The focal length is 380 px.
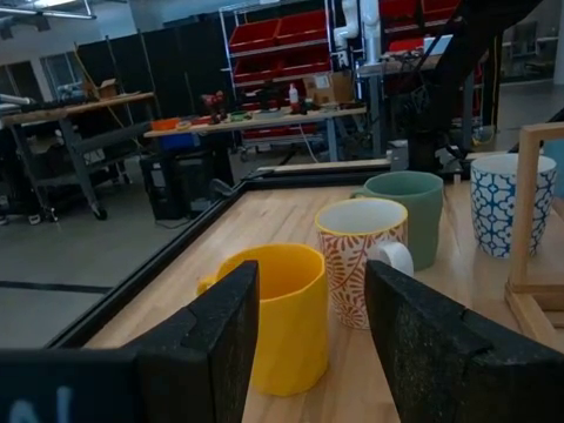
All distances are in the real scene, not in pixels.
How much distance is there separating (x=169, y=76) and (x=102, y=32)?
1.485 meters

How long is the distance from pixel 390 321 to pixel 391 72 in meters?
2.867

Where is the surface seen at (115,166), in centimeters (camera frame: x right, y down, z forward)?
(-210.6, -57.2, 482.4)

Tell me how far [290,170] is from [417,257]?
0.524m

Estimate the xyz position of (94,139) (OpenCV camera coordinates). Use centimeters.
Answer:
(-188.5, -72.6, 382.7)

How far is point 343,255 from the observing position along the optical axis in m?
0.324

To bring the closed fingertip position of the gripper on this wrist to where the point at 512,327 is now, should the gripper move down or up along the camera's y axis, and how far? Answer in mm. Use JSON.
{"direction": "down", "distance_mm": 82}

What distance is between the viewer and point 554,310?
13.65 inches

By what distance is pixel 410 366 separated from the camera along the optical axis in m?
0.079

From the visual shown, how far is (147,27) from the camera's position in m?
5.143

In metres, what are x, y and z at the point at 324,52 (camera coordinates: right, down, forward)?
(0.436, -1.615, 3.861)

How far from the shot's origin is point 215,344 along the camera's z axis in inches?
2.38

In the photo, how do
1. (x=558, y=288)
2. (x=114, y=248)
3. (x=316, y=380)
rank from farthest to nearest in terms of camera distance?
(x=114, y=248) > (x=558, y=288) > (x=316, y=380)

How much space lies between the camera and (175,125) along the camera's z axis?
3466mm

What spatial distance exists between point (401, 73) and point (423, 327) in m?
2.883

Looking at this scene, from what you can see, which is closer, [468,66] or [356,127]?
[468,66]

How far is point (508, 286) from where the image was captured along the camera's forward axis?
1.171ft

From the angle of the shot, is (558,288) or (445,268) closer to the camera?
(558,288)

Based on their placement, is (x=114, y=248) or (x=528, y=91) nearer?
(x=114, y=248)

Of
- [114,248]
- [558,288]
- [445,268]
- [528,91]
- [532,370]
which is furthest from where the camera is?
[528,91]

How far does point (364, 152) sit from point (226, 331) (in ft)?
11.441

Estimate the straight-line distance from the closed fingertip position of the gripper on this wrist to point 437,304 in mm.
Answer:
39

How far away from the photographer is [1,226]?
436.8cm

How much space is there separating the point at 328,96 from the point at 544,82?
3.642 meters

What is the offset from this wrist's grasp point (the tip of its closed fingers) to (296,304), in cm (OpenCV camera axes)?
(0.0, 4.6, 15.9)

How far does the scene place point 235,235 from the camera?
2.061 feet

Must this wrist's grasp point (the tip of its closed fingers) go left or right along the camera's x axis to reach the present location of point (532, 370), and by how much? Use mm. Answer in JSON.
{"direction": "right", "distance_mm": 21}
